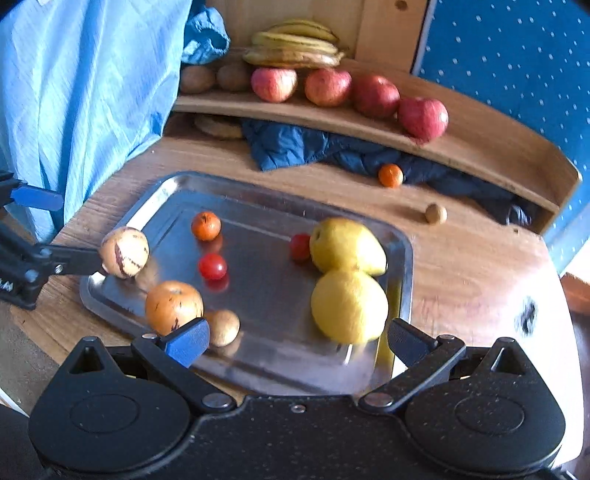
Prompt: Work out how far the surface at <180, 174> is from the camera's viewpoint. (Unit: m) Answer in JSON.
Response: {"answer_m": 0.308}

Prompt: Work out how far the surface at <246, 310> is from the camera's viewpoint. (Unit: m) Answer in JSON.
Response: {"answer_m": 0.227}

Prompt: Work out how far the surface at <386, 84> is from the camera's viewpoint. (Unit: m) Answer in JSON.
Response: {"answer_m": 0.310}

Prompt: Work out how far the surface at <61, 237> is from the camera's viewpoint. (Unit: m) Answer in JSON.
Response: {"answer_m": 0.247}

Prompt: Work out how far the surface at <338, 238> is from the camera's viewpoint. (Unit: m) Answer in JSON.
Response: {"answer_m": 0.220}

Prompt: Work out how far the surface at <333, 69> is from the camera's viewpoint. (Unit: m) Answer in JSON.
Response: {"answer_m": 0.313}

